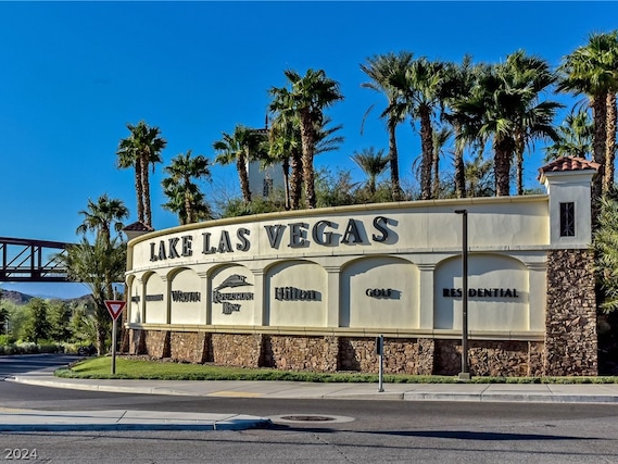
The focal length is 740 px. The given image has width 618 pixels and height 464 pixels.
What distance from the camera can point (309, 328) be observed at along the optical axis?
27893 mm

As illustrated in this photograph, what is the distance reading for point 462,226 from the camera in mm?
24984

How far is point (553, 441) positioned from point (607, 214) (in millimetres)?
14144

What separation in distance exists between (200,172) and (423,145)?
70.5ft

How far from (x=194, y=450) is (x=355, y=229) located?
16742mm

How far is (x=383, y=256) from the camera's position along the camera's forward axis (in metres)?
26.5

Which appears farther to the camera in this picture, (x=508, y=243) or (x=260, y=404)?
(x=508, y=243)

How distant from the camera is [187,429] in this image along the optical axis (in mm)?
12973

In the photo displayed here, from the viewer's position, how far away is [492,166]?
54.2 metres

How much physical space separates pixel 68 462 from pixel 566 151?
4224cm

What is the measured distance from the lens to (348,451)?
10.7m

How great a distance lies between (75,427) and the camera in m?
12.8

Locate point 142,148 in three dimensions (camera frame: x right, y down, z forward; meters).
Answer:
(-11.80, -5.94, 52.84)

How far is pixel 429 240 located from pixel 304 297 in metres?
5.55

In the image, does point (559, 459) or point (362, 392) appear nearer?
point (559, 459)

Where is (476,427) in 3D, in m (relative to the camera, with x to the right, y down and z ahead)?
(2.97, 3.47, 13.13)

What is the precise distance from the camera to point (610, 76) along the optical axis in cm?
3057

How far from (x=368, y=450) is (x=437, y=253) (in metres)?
15.3

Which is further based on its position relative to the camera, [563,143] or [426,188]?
[563,143]

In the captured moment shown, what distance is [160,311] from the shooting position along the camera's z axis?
36.3 m

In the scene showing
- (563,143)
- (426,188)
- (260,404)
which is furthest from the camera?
(563,143)

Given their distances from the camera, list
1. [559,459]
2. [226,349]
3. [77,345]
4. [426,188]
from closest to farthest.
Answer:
[559,459] → [226,349] → [426,188] → [77,345]

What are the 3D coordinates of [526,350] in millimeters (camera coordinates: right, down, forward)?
(7132, 3887, 24272)
